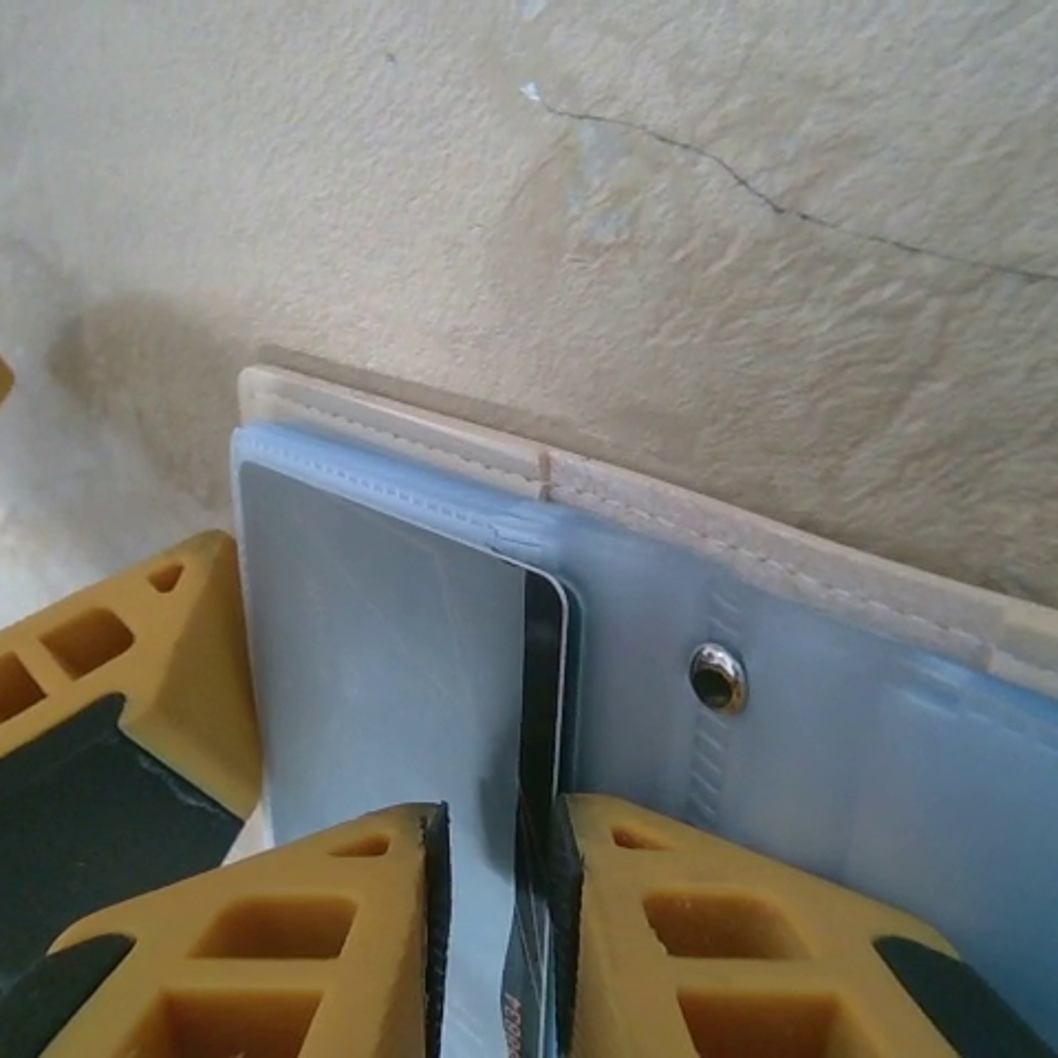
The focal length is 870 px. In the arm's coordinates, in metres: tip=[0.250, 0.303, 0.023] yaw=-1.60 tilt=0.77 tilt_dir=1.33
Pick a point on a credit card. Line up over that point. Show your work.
Credit card: at (459, 662)
Where the gripper would land: (536, 814)
Error right in the picture ≈ -0.011 m
Error up in the picture ≈ 0.015 m
Picture right, in the arm's axes = (cos(yaw), sin(yaw)) = (cos(-1.60), sin(-1.60)) = (-0.029, -1.000)
Picture up, in the arm's axes = (-sin(yaw), cos(yaw)) = (1.000, -0.029)
Move = error right × picture right + error up × picture up = -0.011 × (-0.029, -1.000) + 0.015 × (1.000, -0.029) = (0.015, 0.011) m
New position = tip + move = (0.250, 0.303) + (0.015, 0.011) = (0.265, 0.314) m
Distance to move = √(0.015² + 0.011²) = 0.019 m
Lined up before the move (within 0.02 m)? 0.019 < 0.02, so yes
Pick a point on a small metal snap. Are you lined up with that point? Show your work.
Small metal snap: at (717, 677)
Where the gripper would land: (536, 814)
Error right in the picture ≈ 0.019 m
Error up in the picture ≈ 0.023 m
Picture right, in the arm's axes = (cos(yaw), sin(yaw)) = (cos(-1.60), sin(-1.60)) = (-0.029, -1.000)
Picture up, in the arm's axes = (-sin(yaw), cos(yaw)) = (1.000, -0.029)
Move = error right × picture right + error up × picture up = 0.019 × (-0.029, -1.000) + 0.023 × (1.000, -0.029) = (0.022, -0.020) m
New position = tip + move = (0.250, 0.303) + (0.022, -0.020) = (0.272, 0.283) m
Distance to move = √(0.022² + (-0.020)²) = 0.030 m
Lined up (within 0.02 m)? 0.030 ≥ 0.02, so no
